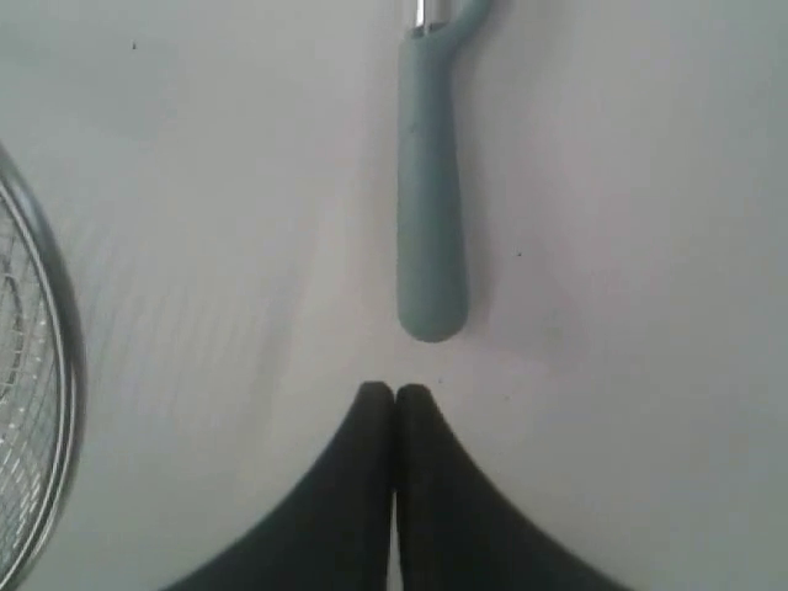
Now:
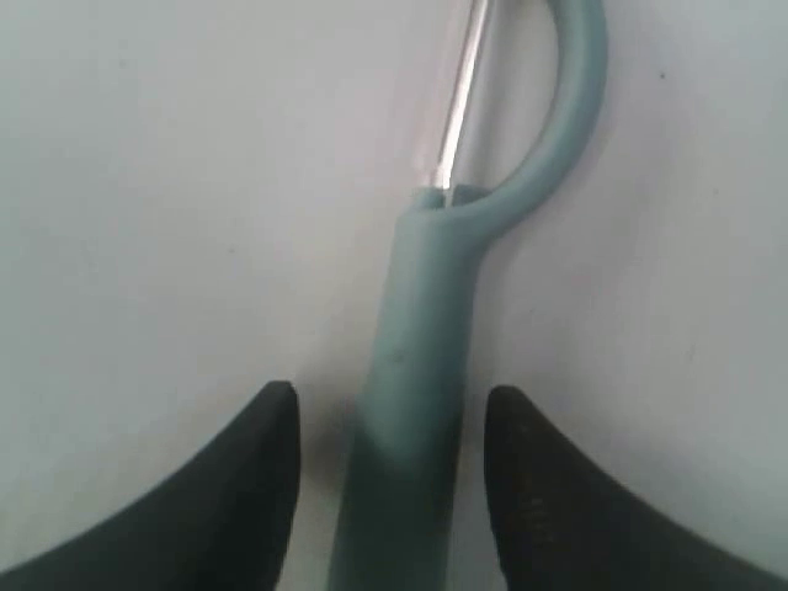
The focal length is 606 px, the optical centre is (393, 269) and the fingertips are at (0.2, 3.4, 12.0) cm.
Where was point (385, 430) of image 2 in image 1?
[417, 176]
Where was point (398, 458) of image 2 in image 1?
[428, 190]
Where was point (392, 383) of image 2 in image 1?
[413, 144]
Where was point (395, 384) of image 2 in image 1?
[415, 145]
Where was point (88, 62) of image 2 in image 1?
out of view
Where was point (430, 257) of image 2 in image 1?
[420, 69]
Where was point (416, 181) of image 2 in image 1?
[405, 27]
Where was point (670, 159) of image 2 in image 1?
out of view
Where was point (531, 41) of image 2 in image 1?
out of view
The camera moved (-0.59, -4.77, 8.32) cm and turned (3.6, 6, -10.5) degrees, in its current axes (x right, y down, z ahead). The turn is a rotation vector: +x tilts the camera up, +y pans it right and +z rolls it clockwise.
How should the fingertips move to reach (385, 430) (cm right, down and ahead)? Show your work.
Match in image 1: (417, 176)
Lens distortion: small
Corrected for the turn = (417, 176) rotated by (-3.6, -6, 10.5) degrees = (367, 215)
Parallax in y = 215 - 430 = -215 px
Pixels from centre = 215 - 269 = -54 px
Depth = (focal length · move down - pixels from centre · move ahead) / parallax = (606 · (-4.77) - (-54) · 8.32) / (-215) = (-2890.62 - (-449.28)) / (-215) = -2441.34 / (-215) = 11.4 cm
Right of the camera = (x - centre x) · depth / focal length = (385 - 393) · 11.4 / 606 = -0.2 cm
Down from the camera = (y - centre y) · depth / focal length = (430 - 269) · 11.4 / 606 = 3.0 cm
From the fingertips = (right, down, depth) - fingertips = (-0.2, 3.0, 11.4) - (0.2, 3.4, 12.0) = (-0.4, -0.4, -0.6) cm
Between the fingers? yes
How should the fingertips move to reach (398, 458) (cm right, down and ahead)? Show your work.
Match in image 1: (428, 190)
Lens distortion: small
Corrected for the turn = (428, 190) rotated by (-3.6, -6, 10.5) degrees = (375, 230)
Parallax in y = 230 - 458 = -228 px
Pixels from centre = 230 - 269 = -39 px
Depth = (focal length · move down - pixels from centre · move ahead) / parallax = (606 · (-4.77) - (-39) · 8.32) / (-228) = (-2890.62 - (-324.48)) / (-228) = -2566.14 / (-228) = 11.3 cm
Right of the camera = (x - centre x) · depth / focal length = (398 - 393) · 11.3 / 606 = 0.1 cm
Down from the camera = (y - centre y) · depth / focal length = (458 - 269) · 11.3 / 606 = 3.5 cm
From the fingertips = (right, down, depth) - fingertips = (0.1, 3.5, 11.3) - (0.2, 3.4, 12.0) = (-0.1, 0.1, -0.7) cm
Between the fingers? yes
